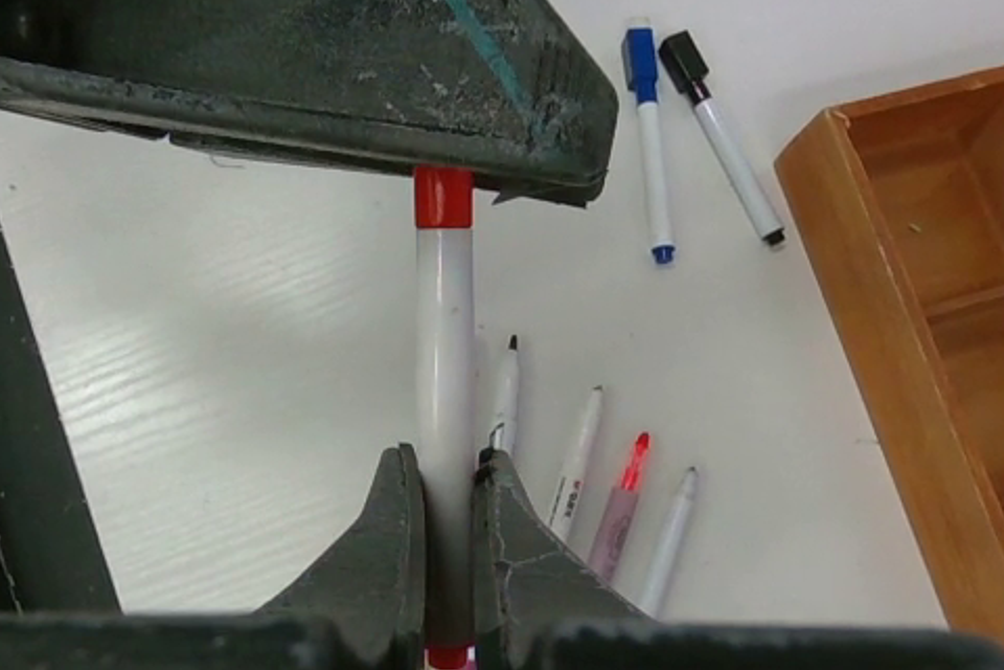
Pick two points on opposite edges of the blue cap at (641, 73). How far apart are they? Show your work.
Physical size ≈ 3.4 cm
Opposite edges: (641, 26), (641, 101)
Apparent size = 101 - 26 = 75 px
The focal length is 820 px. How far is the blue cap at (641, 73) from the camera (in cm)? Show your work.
Distance = focal length * physical size / apparent size = 820 * 3.4 / 75 = 37.2 cm
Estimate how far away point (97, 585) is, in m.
0.313
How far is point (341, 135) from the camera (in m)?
0.104
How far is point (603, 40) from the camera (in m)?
0.372
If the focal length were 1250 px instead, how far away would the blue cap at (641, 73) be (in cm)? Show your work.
Distance = focal length * physical size / apparent size = 1250 * 3.4 / 75 = 56.7 cm
